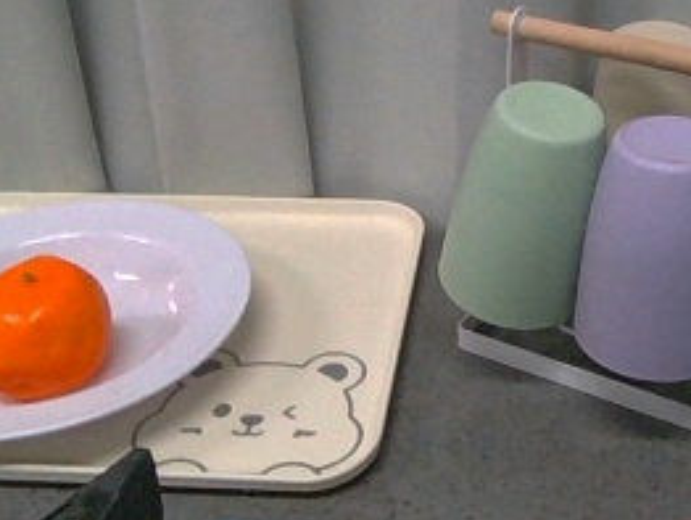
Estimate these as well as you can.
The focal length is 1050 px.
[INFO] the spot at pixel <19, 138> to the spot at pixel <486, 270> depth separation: 22.9 centimetres
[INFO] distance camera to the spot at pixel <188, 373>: 53.9 centimetres
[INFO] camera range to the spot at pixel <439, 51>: 65.1 centimetres
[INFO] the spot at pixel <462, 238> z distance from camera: 51.7 centimetres
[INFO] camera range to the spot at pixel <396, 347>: 58.9 centimetres
